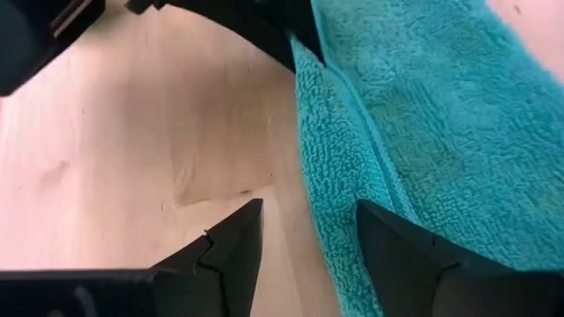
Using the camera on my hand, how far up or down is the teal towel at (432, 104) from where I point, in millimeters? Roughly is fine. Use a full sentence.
The vertical component of the teal towel's offset from the gripper axis, in the wrist image, is 36 millimetres up.
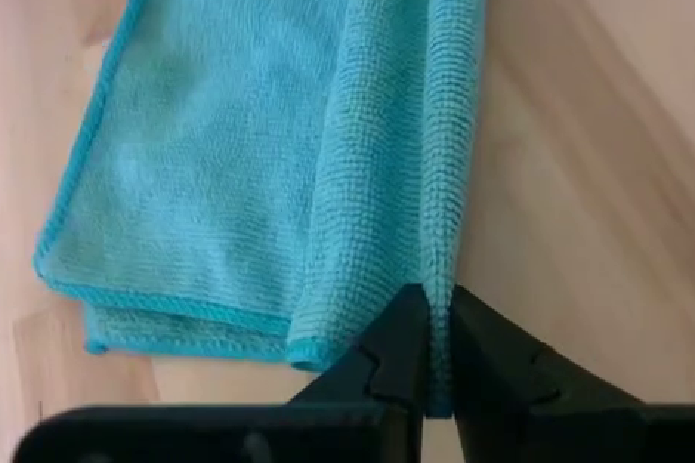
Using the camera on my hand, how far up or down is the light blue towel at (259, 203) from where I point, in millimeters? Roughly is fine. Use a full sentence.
The vertical component of the light blue towel's offset from the gripper axis, in the wrist image, is 13 millimetres up.
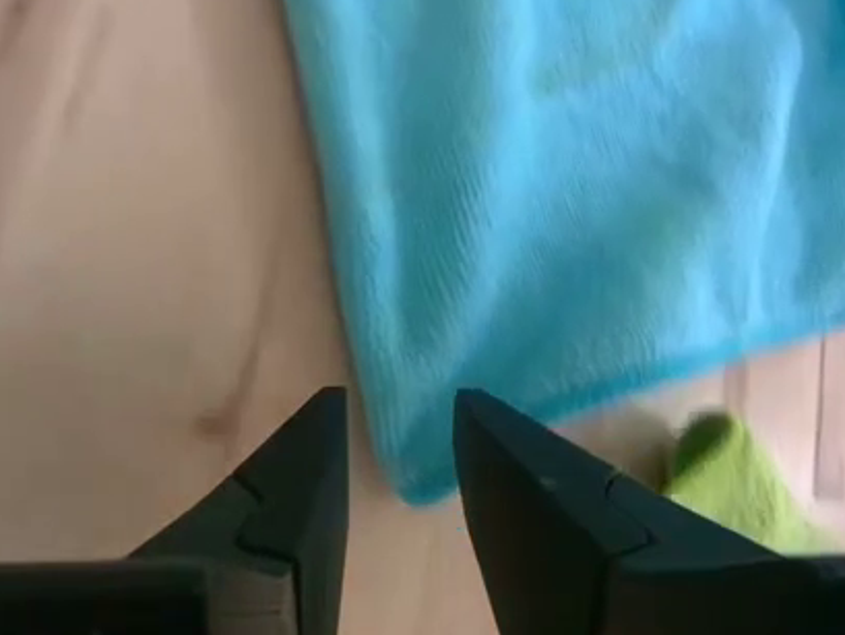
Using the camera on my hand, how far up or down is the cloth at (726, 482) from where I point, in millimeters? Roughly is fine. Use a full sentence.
The vertical component of the cloth at (726, 482)'s offset from the gripper axis, in the wrist image, is 35 millimetres down.
